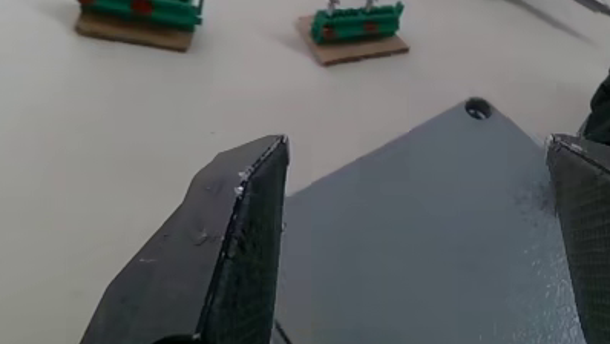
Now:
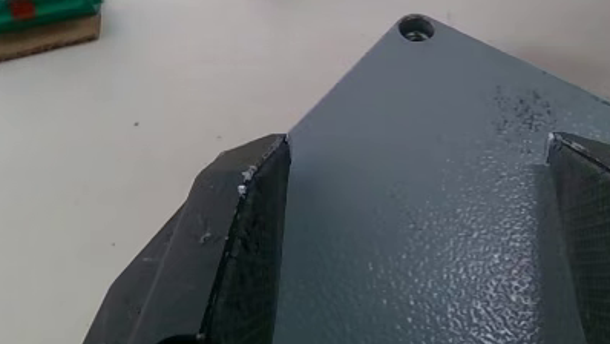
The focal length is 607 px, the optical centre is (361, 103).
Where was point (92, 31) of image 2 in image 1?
[184, 44]
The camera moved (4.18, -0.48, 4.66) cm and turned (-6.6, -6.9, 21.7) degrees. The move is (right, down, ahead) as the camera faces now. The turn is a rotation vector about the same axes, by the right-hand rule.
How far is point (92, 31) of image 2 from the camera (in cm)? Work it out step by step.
Same point in image 1: (184, 44)
Lens distortion: small
Corrected for the turn = (184, 44) rotated by (6.6, 6.9, -21.7) degrees = (236, 32)
Shift in x = 236 − 92 = 144 px
Pixels from centre = 236 − 361 = -125 px
Depth = (focal length × move right − pixels from centre × move ahead) / shift = (607 × 4.18 − (-125) × 4.66) / 144 = (2537.26 − (-582.5)) / 144 = 3119.76 / 144 = 21.7 cm
